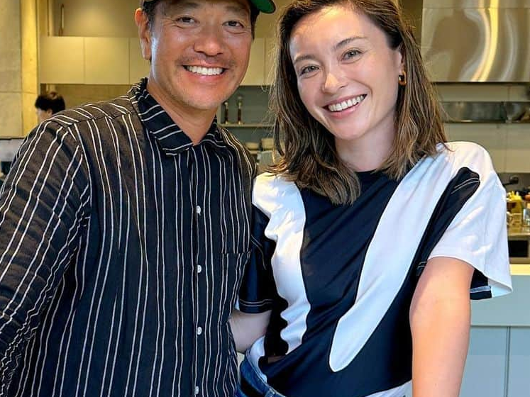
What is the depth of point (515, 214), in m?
4.87
